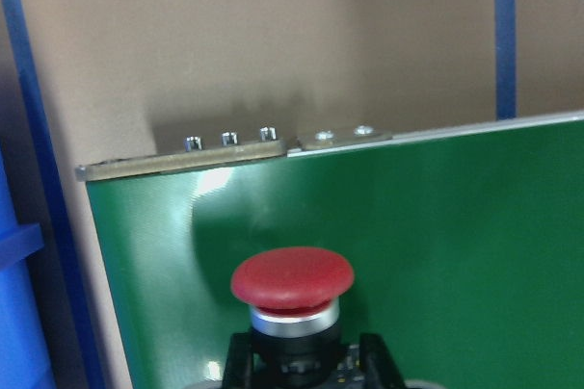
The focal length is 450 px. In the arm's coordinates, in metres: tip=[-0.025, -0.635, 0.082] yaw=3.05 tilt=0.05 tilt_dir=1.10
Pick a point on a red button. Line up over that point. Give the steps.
Red button: at (289, 278)
Going straight down, the gripper lands at: (312, 359)
Offset right in the picture ≈ -0.008 m
Offset up in the picture ≈ 0.036 m
Picture right, in the arm's axes = (cos(yaw), sin(yaw)) = (cos(3.05), sin(3.05)) = (-0.996, 0.091)
Picture up, in the arm's axes = (-sin(yaw), cos(yaw)) = (-0.091, -0.996)
Move = offset right × picture right + offset up × picture up = -0.008 × (-0.996, 0.091) + 0.036 × (-0.091, -0.996) = (0.005, -0.037) m
Goal = tip + move = (-0.025, -0.635) + (0.005, -0.037) = (-0.020, -0.672) m
Distance to move = √(0.005² + (-0.037)²) = 0.037 m
Already lined up (within 0.02 m)? 0.037 ≥ 0.02, so no
